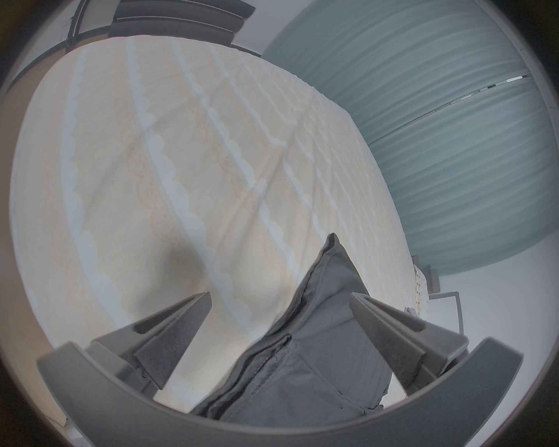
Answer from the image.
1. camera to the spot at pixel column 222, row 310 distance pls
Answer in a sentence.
The distance from the camera to the spot at pixel column 222, row 310 comes out to 10.4 cm.
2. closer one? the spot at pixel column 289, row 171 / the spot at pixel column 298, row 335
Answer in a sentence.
When the spot at pixel column 289, row 171 and the spot at pixel column 298, row 335 are compared by distance to the camera, the closer is the spot at pixel column 298, row 335.
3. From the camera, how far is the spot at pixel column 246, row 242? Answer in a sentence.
From the look of it, the spot at pixel column 246, row 242 is 13.5 cm from the camera.
